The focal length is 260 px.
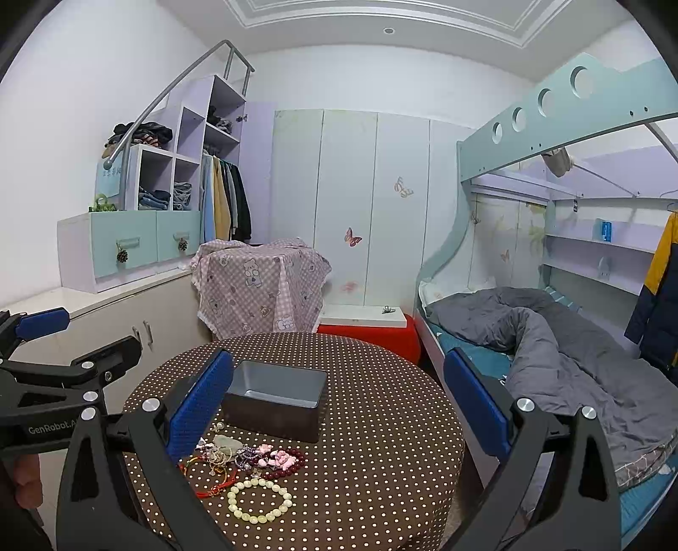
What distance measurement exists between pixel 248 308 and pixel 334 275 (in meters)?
0.82

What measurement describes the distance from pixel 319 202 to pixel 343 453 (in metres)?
1.69

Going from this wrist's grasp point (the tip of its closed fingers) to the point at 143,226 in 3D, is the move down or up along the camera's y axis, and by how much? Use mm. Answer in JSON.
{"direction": "up", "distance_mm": 244}

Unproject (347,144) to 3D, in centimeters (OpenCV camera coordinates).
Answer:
(7.0, -93.7, 169.3)

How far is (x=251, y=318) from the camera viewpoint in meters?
1.20

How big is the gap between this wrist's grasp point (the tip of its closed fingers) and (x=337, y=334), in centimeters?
152.0

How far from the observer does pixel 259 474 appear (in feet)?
0.76

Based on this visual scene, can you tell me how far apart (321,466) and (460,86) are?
2363mm

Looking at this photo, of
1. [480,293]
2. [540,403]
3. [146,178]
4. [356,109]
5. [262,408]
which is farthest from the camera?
[356,109]

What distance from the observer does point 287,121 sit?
1.68 meters

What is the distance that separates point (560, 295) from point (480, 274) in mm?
723

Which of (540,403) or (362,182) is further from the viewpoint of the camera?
(362,182)

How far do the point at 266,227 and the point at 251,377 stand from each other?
1.51 m

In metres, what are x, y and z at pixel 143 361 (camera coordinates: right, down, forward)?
(-0.748, 0.329, 0.767)

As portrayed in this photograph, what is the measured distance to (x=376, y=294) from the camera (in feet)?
6.21

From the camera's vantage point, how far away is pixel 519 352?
76.4cm

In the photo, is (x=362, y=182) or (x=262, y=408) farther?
(x=362, y=182)

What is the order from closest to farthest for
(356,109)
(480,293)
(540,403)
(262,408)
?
1. (262,408)
2. (540,403)
3. (480,293)
4. (356,109)

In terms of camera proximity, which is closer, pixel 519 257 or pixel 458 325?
pixel 458 325

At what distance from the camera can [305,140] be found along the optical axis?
1.71 meters

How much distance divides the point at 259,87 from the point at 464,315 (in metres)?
2.21

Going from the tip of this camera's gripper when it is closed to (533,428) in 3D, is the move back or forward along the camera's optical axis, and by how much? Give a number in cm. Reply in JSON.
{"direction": "back", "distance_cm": 7.9}

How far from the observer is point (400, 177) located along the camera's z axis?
1712 millimetres

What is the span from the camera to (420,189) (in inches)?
67.52

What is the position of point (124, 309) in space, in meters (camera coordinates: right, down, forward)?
(-0.753, 0.115, 0.692)

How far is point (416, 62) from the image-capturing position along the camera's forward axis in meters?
1.50

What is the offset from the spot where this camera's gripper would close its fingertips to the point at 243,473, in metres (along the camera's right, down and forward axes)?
(-0.115, 0.200, 0.105)
